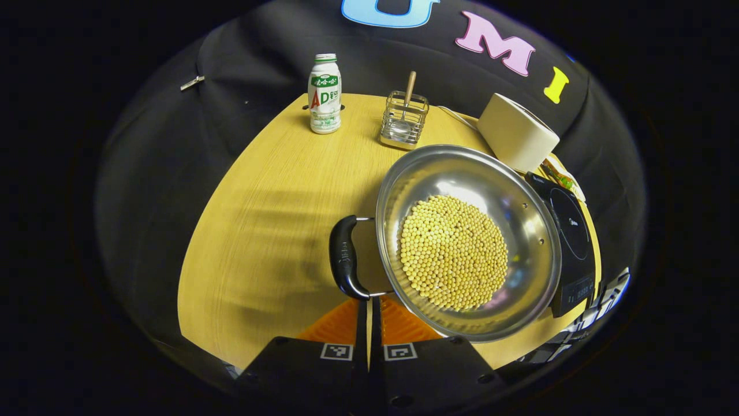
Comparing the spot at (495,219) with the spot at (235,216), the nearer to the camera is the spot at (235,216).
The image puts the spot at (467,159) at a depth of 9.6 in.
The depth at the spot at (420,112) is 9.8 in.
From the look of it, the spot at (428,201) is 10.2 in from the camera.
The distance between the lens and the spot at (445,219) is 9.7 in.
